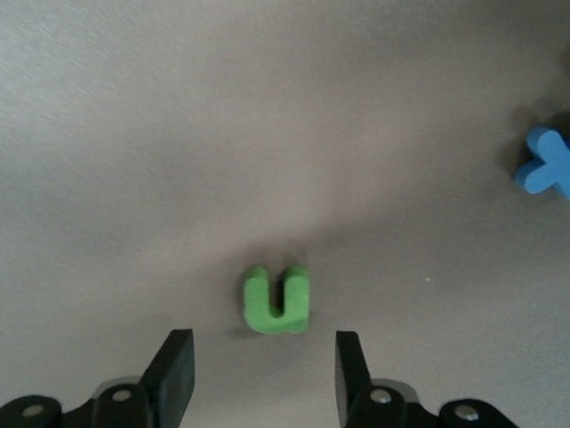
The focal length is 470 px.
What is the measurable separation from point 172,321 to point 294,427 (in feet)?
0.232

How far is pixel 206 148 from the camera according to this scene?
6.17 inches

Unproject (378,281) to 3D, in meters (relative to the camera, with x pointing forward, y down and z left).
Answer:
(0.177, 0.025, -0.035)

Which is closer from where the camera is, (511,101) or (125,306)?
(511,101)

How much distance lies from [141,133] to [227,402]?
113 mm

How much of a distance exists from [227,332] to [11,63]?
11.8cm

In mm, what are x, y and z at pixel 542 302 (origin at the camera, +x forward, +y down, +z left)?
(183, 35, -101)

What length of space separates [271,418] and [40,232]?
11.7 centimetres

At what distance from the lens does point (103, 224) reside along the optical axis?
16.5cm

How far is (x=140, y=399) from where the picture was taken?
0.117m

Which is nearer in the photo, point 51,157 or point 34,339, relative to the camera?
point 51,157

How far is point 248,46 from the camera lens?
0.479ft

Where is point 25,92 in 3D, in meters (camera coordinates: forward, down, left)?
(0.148, -0.039, 0.083)

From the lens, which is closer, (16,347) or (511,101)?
(511,101)

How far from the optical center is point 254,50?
0.146m

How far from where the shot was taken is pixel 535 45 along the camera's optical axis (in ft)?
0.487

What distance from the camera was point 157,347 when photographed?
0.183m

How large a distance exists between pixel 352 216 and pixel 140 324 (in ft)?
0.295

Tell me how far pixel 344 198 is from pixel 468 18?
0.232ft

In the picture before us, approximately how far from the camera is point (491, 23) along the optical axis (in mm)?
146

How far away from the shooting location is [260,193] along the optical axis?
163 mm
